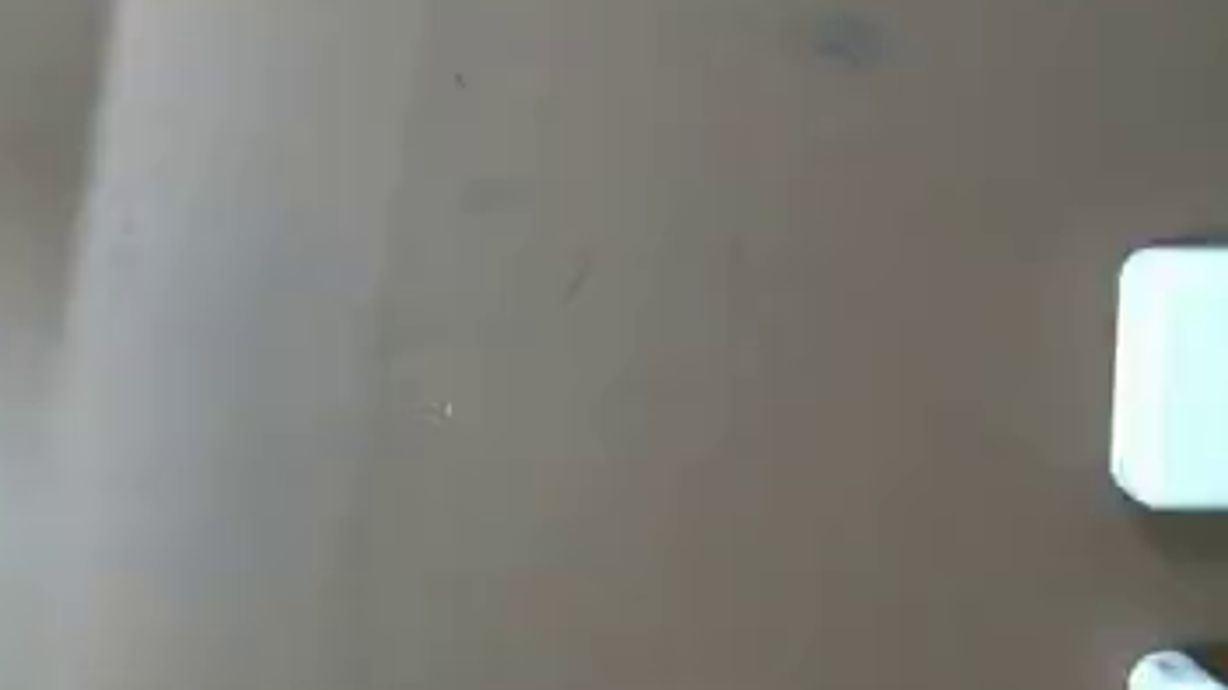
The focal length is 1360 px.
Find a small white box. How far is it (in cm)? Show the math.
Position in the image: (1222, 362)
Edge pixels: (1222, 246), (1222, 509)
Apparent size = 509 − 246 = 263 px
Physical size ≈ 10.8 cm
Depth = focal length × physical size / apparent size = 1360 × 10.8 / 263 = 55.8 cm
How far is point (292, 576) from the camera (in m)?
0.60
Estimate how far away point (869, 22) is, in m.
0.57
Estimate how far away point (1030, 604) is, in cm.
59.7
